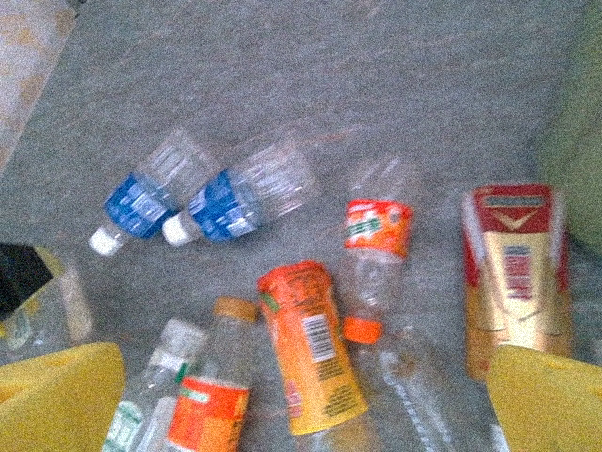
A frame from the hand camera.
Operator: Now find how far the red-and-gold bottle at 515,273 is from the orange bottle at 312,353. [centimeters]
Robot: 15.3
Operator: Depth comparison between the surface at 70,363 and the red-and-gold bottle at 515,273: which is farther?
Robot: red-and-gold bottle at 515,273
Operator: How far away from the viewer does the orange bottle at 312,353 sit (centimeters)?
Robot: 27.6
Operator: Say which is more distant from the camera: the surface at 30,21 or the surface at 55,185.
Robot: surface at 30,21
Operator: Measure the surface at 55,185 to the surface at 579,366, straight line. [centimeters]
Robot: 59.9
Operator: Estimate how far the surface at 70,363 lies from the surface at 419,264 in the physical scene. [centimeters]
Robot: 29.4
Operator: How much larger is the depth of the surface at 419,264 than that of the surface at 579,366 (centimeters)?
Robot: 25.0
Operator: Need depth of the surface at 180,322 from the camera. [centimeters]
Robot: 34.6
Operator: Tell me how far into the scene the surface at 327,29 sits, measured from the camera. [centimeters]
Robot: 43.9
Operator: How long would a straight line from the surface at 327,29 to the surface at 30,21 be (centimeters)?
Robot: 54.3
